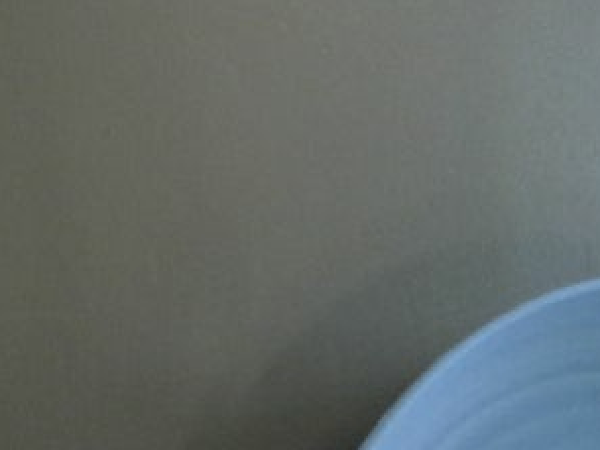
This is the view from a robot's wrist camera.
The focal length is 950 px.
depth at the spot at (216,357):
0.22 meters.
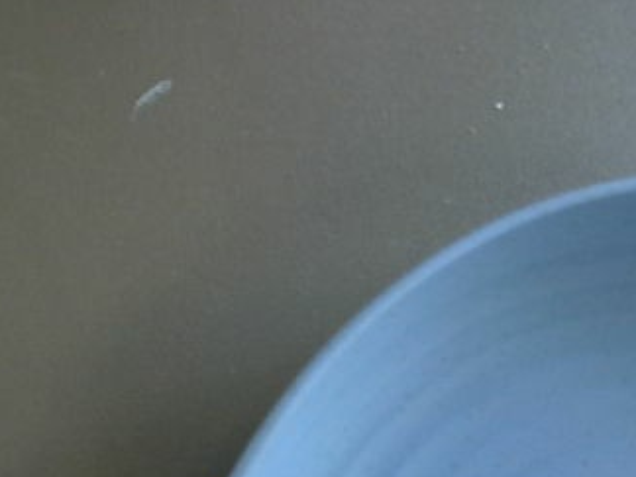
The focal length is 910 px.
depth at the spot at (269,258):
0.18 meters.
